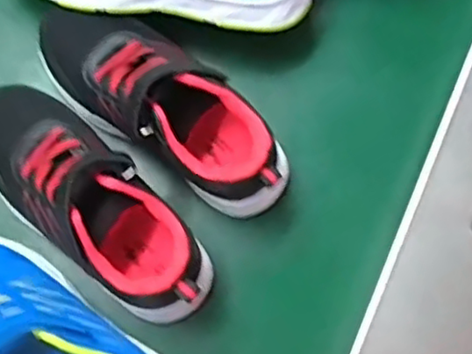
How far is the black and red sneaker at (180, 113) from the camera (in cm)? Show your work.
Edge pixels: (42, 19), (286, 189)
True span across the view ≈ 21.2 cm
Apparent span = √((286 - 42)² + (189 - 19)²) = 297 px
Focal length ≈ 650 px
Distance from the camera = focal length · true span / apparent span = 650 · 21.2 / 297 = 46.4 cm
